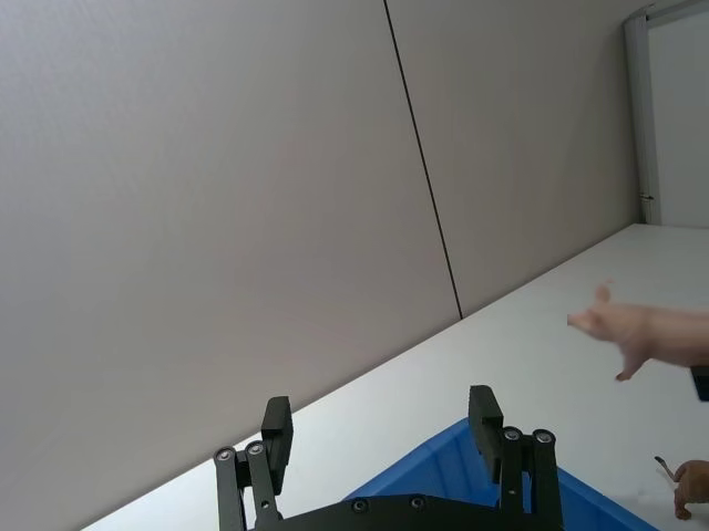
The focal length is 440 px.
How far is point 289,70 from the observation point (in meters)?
0.505

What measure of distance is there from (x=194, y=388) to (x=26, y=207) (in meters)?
0.255

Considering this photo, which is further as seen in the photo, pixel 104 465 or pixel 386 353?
pixel 386 353

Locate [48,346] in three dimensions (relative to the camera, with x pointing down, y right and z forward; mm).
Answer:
(88, -309, 434)

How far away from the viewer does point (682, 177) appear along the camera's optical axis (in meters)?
0.730

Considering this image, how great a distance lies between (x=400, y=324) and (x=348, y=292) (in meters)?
0.101

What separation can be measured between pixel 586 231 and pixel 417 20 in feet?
1.569

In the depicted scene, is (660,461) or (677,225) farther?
(677,225)

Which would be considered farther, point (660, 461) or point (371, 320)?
point (371, 320)

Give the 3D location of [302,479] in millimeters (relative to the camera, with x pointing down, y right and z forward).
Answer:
(228, -55, 448)

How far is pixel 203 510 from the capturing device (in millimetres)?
444

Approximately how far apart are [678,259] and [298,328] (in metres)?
0.579

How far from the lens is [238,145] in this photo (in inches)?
19.36

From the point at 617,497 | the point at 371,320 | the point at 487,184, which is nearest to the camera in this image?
the point at 617,497

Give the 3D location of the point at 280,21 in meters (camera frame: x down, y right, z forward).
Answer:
(-0.270, -0.086, 0.493)

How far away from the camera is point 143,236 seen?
1.510ft

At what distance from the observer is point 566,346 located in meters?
0.533

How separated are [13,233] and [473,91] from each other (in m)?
0.580

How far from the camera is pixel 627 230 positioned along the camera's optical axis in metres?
0.817

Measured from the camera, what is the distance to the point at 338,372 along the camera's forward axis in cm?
59.3

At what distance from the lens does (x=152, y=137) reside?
45.1cm

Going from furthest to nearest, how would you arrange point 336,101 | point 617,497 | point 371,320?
point 371,320, point 336,101, point 617,497

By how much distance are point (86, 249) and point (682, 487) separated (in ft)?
1.790
